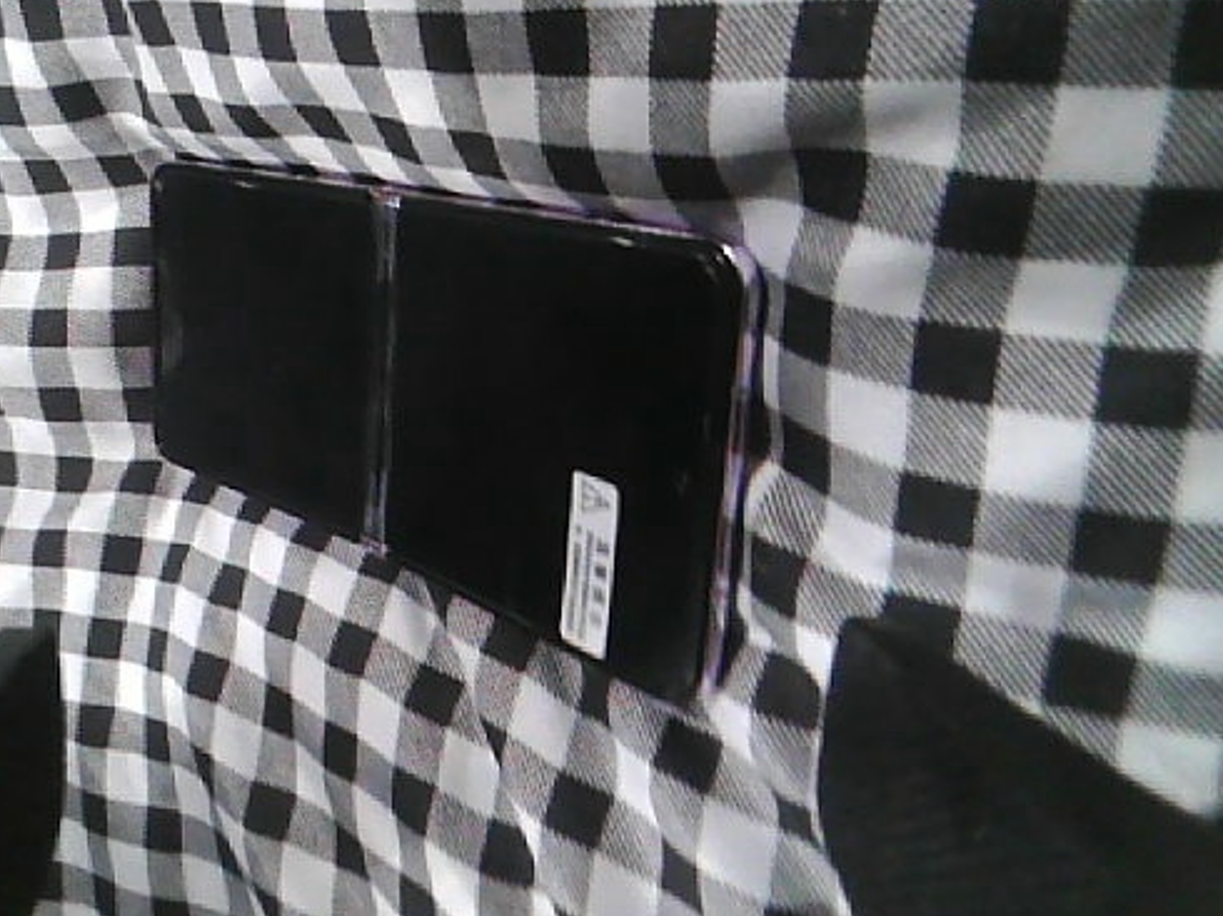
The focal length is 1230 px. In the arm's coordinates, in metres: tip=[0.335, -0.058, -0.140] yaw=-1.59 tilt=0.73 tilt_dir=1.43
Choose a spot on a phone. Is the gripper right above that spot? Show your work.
Phone: at (448, 423)
Going straight down, the gripper lands at: (810, 511)
Offset right in the picture ≈ -0.074 m
Offset up in the picture ≈ -0.004 m
Picture right, in the arm's axes = (cos(yaw), sin(yaw)) = (cos(-1.59), sin(-1.59)) = (-0.019, -1.000)
Picture up, in the arm's axes = (-sin(yaw), cos(yaw)) = (1.000, -0.019)
Move = offset right × picture right + offset up × picture up = -0.074 × (-0.019, -1.000) + (-0.004) × (1.000, -0.019) = (-0.003, 0.074) m
New position = tip + move = (0.335, -0.058) + (-0.003, 0.074) = (0.332, 0.016) m
Length of the move = √((-0.003)² + 0.074²) = 0.074 m
Lined up (within 0.02 m)? 0.074 ≥ 0.02, so no
